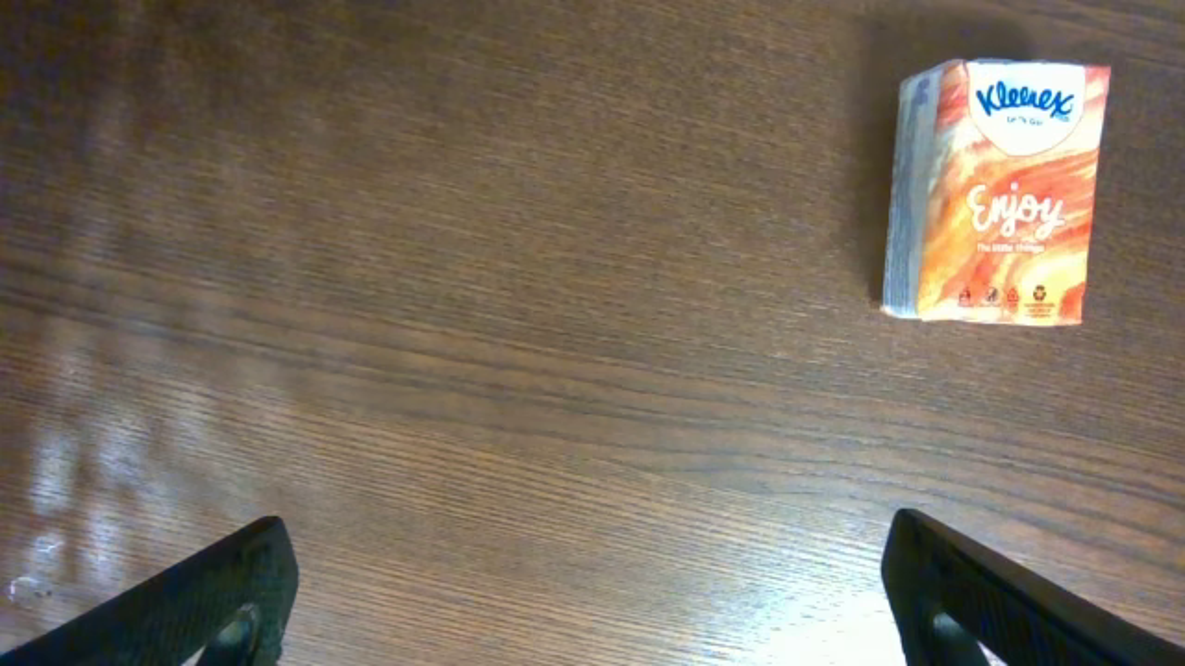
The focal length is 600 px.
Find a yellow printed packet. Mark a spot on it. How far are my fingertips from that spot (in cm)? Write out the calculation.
Where the fingertips would meet: at (587, 546), depth ~ 9.5 cm
Yellow printed packet: at (1002, 119), depth ~ 16.8 cm
Forward = object depth - fingertip depth = 16.8 - 9.5 = 7.3 cm
Right of the fingertips ~ 11.7 cm
Down from the fingertips ~ -9.4 cm
Total distance = sqrt(forward**2 + right**2 + down**2) = sqrt(7.3**2 + 11.7**2 + (-9.4)**2) = 16.7 cm
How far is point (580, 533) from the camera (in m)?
0.209
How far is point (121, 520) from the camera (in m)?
0.207
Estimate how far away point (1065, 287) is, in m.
0.177
